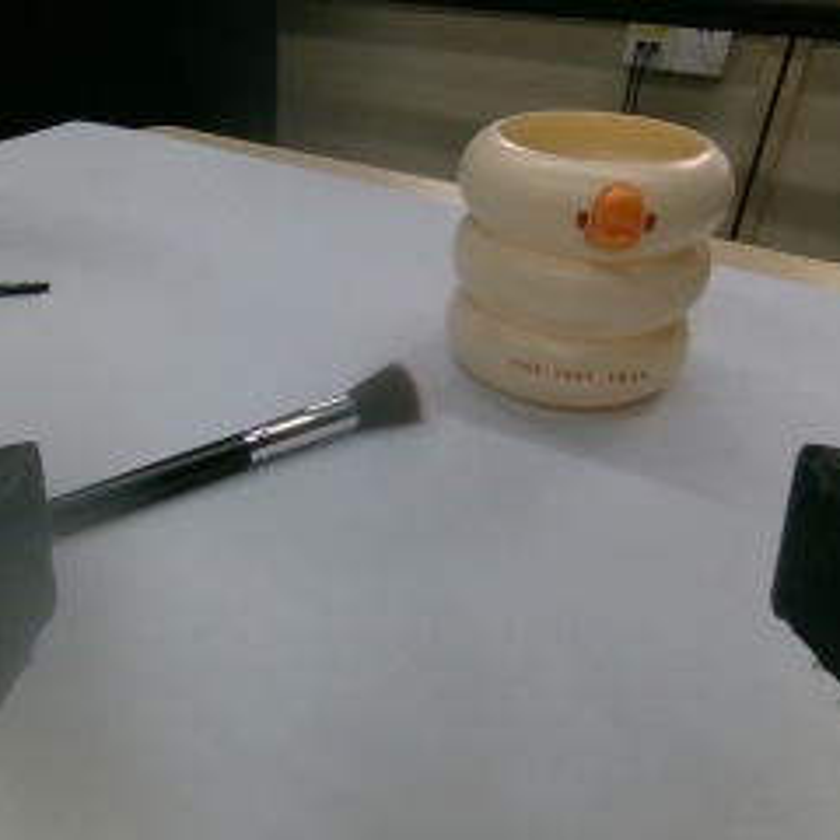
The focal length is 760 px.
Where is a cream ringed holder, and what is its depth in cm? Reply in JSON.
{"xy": [596, 253], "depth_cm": 26.8}
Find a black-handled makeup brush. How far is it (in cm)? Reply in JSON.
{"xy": [236, 453], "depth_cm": 27.3}
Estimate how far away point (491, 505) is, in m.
0.265
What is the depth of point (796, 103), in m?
1.303
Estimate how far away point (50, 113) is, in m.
1.054
